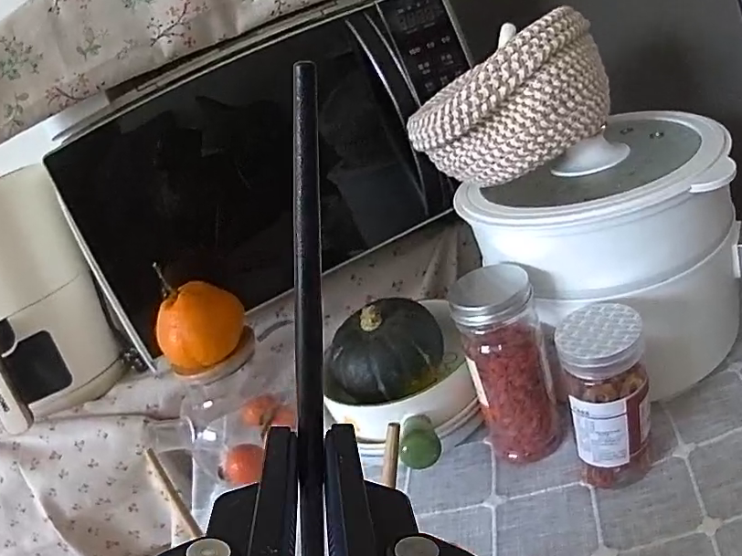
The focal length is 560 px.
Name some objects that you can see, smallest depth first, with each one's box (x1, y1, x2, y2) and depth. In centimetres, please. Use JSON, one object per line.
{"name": "glass jar", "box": [556, 303, 653, 488], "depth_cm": 30.1}
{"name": "woven basket", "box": [408, 7, 610, 186], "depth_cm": 33.7}
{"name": "glass jar", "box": [448, 264, 562, 463], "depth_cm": 34.8}
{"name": "white bowl", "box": [324, 299, 477, 445], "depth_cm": 41.3}
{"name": "dark green pumpkin", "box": [326, 298, 444, 404], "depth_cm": 44.7}
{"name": "orange pumpkin", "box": [155, 269, 245, 373], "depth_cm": 45.8}

